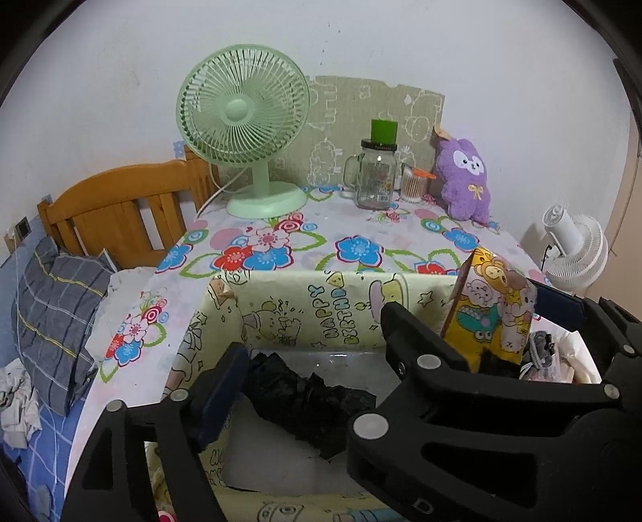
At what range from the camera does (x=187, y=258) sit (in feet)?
1.149

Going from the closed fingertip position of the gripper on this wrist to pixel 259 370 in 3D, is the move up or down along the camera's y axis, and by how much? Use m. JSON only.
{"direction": "down", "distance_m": 0.031}

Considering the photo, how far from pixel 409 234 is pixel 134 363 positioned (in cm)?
45.2

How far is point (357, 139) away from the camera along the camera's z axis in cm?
51.6

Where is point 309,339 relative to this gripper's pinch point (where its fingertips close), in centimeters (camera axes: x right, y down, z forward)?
(-1.1, 1.5, 7.4)

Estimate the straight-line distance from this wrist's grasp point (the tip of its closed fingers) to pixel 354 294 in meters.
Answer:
0.059

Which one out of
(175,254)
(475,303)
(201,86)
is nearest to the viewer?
(475,303)

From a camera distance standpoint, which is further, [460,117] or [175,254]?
[460,117]

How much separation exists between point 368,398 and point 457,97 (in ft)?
2.186

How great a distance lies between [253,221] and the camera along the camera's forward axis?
43.8 centimetres

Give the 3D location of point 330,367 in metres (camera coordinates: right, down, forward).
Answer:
(0.006, 0.077, 0.211)

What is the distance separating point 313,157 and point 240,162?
0.780 feet

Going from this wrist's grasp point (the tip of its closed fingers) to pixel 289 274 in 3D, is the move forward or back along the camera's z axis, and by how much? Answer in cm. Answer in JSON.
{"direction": "forward", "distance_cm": 4.0}

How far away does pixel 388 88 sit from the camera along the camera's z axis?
427 mm

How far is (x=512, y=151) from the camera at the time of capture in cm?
48.6

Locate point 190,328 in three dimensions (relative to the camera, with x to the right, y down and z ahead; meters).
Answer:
(-0.079, 0.028, 0.131)

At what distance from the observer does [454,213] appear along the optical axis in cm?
47.7

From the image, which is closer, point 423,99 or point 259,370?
point 259,370

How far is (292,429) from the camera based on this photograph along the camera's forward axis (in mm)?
150

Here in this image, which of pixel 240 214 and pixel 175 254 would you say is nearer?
pixel 175 254

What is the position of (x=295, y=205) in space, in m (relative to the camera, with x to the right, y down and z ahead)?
(-0.057, -0.148, 0.473)

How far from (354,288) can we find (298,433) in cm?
11.2

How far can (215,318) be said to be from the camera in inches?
6.13

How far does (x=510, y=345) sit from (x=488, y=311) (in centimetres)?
2.2

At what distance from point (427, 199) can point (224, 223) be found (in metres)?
0.476

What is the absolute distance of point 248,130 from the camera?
30.7 cm

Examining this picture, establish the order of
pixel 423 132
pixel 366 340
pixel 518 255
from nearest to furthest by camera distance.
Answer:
pixel 366 340, pixel 518 255, pixel 423 132
